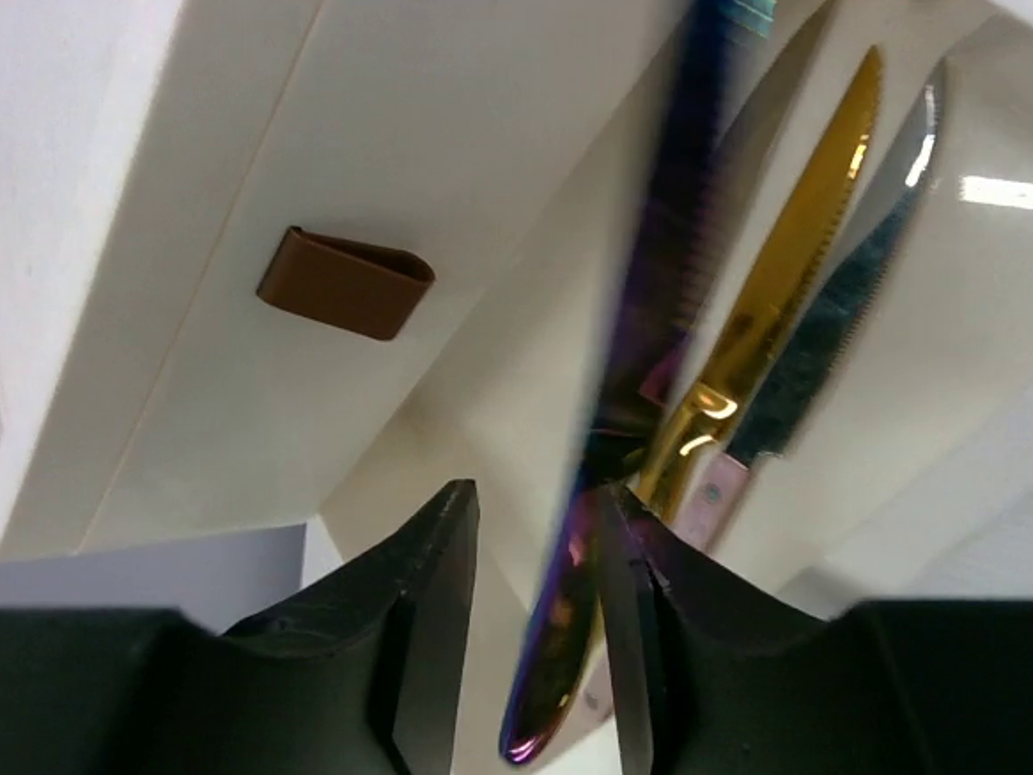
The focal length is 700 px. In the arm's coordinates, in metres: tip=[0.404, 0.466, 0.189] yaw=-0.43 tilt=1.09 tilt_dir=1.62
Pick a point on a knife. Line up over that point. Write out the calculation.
Knife: at (885, 211)
Going straight down, the gripper lands at: (741, 476)
Offset right in the picture ≈ 0.045 m
Offset up in the picture ≈ 0.075 m
Picture right, in the arm's axes = (cos(yaw), sin(yaw)) = (cos(-0.43), sin(-0.43)) = (0.909, -0.417)
Picture up, in the arm's axes = (-sin(yaw), cos(yaw)) = (0.417, 0.909)
Move = offset right × picture right + offset up × picture up = 0.045 × (0.909, -0.417) + 0.075 × (0.417, 0.909) = (0.072, 0.049) m
Target = tip + move = (0.404, 0.466) + (0.072, 0.049) = (0.476, 0.515) m
Length of the move = √(0.072² + 0.049²) = 0.087 m
Lined up before the move (within 0.02 m)? 0.087 ≥ 0.02, so no
